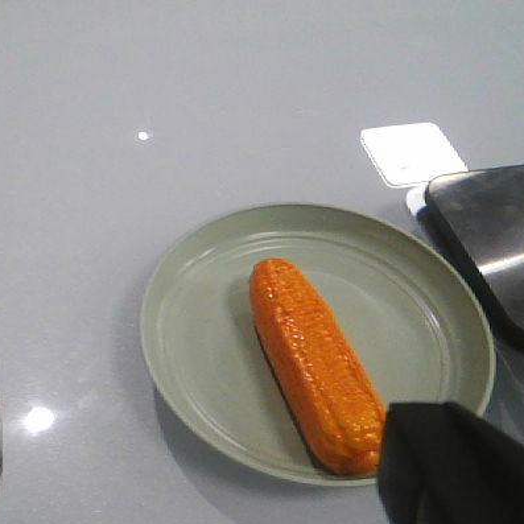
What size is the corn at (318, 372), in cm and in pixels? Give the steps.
Physical span ≈ 13.4 cm
Edges: (262, 260), (369, 472)
Apparent span = √((369 - 262)² + (472 - 260)²) = 237 px
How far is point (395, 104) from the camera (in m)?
0.562
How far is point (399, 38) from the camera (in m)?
0.636
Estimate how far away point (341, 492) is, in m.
0.333
